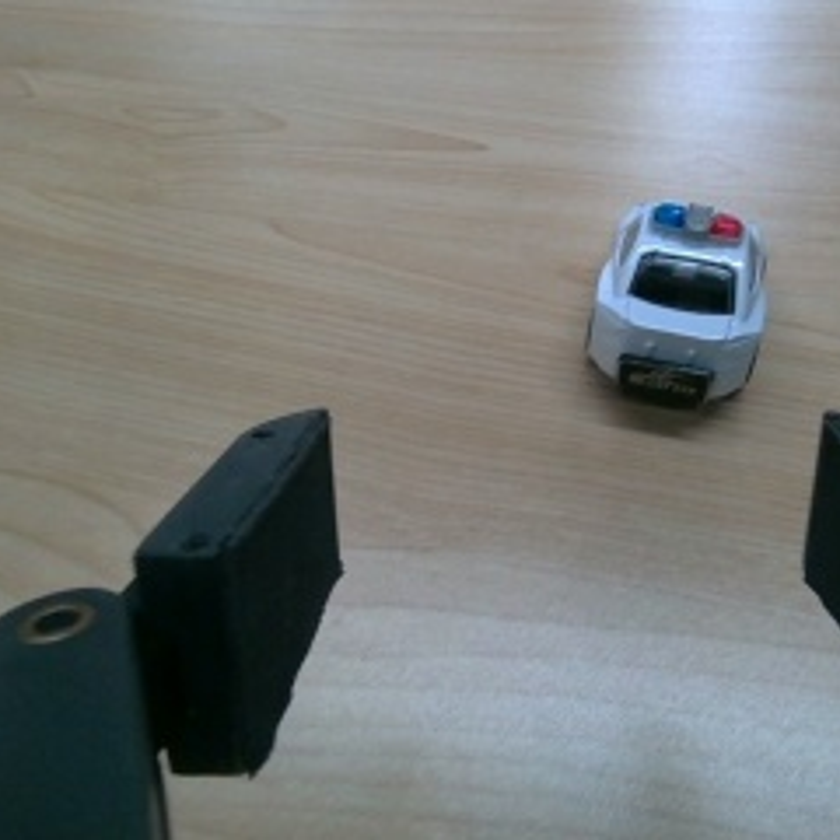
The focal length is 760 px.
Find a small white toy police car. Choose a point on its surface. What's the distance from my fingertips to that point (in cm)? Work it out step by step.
Where the fingertips would meet: at (566, 463), depth ~ 11.2 cm
Small white toy police car: at (680, 292), depth ~ 17.6 cm
Forward = object depth - fingertip depth = 17.6 - 11.2 = 6.4 cm
Right of the fingertips ~ 3.1 cm
Down from the fingertips ~ -3.6 cm
Distance = sqrt(forward**2 + right**2 + down**2) = sqrt(6.4**2 + 3.1**2 + (-3.6)**2) = 8.0 cm
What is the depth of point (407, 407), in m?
0.19
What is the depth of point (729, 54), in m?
0.29
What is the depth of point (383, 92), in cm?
27.5
